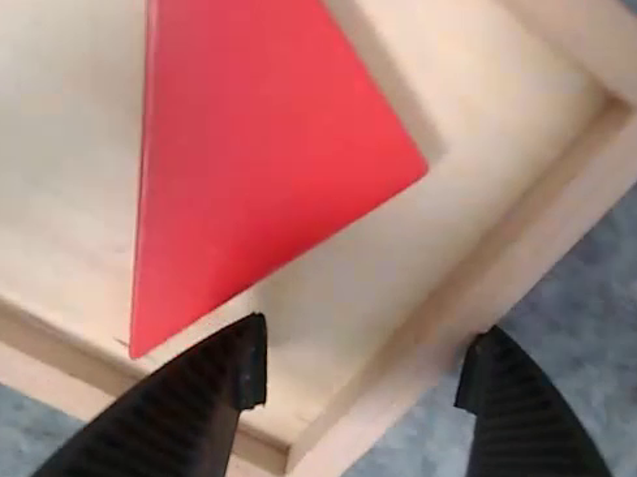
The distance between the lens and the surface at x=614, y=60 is 112 millimetres.
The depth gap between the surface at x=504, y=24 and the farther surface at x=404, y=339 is 24 millimetres.
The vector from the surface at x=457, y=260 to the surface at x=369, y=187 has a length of 28 millimetres.
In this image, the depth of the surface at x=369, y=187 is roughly 124 millimetres.
